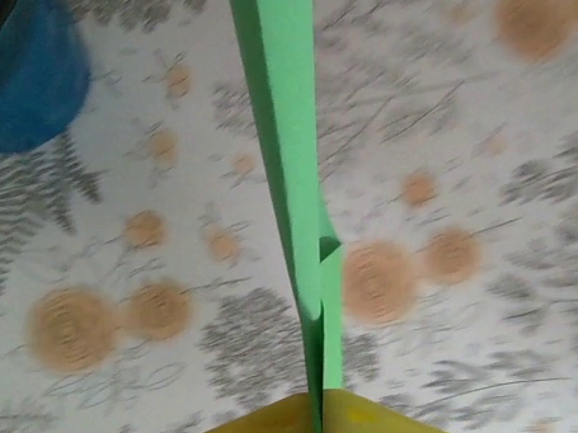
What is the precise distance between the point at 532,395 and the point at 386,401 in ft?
0.249

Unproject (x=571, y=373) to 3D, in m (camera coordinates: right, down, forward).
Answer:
(0.145, 0.081, 0.243)

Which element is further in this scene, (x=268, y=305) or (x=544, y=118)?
(x=544, y=118)

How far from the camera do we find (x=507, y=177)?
0.259 m

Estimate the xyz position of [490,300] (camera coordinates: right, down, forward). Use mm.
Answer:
(104, 43, 247)

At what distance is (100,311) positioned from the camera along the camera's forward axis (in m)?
0.237

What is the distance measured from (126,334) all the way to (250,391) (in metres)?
0.065

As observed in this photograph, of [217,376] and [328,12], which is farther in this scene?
[328,12]

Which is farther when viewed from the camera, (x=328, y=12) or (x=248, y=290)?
(x=328, y=12)

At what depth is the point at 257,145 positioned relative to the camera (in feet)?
0.834

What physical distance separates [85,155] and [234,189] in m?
0.075

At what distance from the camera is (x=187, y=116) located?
0.836 ft

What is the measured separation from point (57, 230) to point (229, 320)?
93 mm

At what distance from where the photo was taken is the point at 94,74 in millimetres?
256

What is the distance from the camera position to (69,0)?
26.1 centimetres

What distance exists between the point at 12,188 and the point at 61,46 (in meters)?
0.077

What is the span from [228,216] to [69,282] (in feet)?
0.266

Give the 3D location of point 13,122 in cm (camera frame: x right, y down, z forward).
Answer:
(-11.5, -3.9, 21.1)

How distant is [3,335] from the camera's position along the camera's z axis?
0.233 metres

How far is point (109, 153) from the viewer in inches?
9.83

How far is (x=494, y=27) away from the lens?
27.3cm
